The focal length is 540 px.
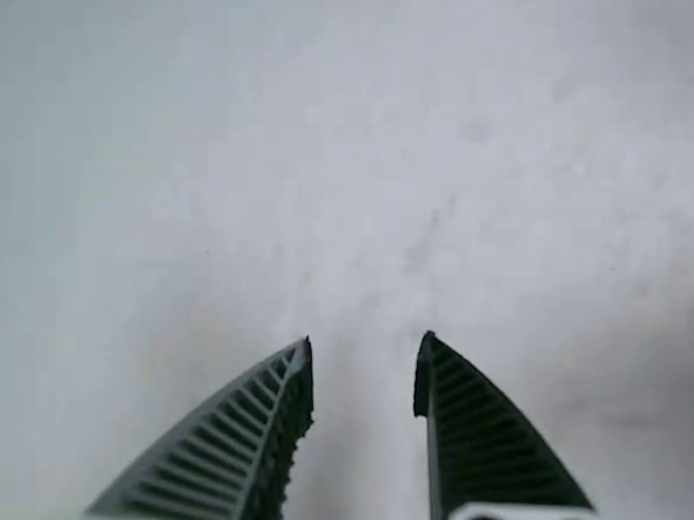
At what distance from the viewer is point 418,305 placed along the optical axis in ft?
0.598

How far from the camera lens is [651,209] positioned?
6.83 inches

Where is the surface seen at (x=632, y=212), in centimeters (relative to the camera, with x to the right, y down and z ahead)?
(9.2, -1.5, 17.5)

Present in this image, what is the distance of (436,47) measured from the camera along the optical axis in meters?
0.233

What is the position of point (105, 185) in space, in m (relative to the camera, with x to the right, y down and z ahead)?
(-0.115, -0.035, 0.256)

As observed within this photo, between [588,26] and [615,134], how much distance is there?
0.054 metres

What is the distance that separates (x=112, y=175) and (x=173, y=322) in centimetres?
9.3

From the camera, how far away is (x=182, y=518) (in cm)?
7.9

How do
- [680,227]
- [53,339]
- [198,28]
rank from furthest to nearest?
[198,28], [53,339], [680,227]

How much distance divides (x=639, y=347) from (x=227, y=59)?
0.736ft

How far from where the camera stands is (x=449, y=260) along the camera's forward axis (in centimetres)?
18.6

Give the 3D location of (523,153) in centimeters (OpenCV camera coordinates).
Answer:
(6.4, -3.9, 19.7)

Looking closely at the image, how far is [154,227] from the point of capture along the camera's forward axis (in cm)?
23.4

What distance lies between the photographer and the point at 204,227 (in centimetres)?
22.6

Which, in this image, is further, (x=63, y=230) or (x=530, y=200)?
(x=63, y=230)

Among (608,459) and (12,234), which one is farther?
(12,234)

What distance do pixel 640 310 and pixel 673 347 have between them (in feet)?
0.043

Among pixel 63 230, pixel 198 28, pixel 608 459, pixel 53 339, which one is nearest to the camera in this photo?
pixel 608 459

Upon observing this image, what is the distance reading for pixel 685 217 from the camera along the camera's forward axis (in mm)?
169

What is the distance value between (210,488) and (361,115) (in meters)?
0.176

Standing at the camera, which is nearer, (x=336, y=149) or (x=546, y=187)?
(x=546, y=187)

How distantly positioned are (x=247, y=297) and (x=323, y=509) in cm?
8.0

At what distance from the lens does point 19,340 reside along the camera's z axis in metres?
0.227
